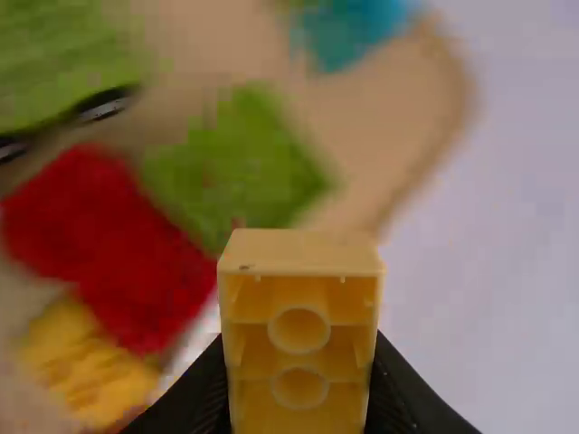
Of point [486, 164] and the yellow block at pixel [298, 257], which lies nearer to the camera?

The yellow block at pixel [298, 257].

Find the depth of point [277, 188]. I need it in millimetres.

171 mm.

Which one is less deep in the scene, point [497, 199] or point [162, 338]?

Point [162, 338].

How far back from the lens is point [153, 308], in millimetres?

160 mm.

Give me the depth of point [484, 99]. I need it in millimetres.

228 mm.

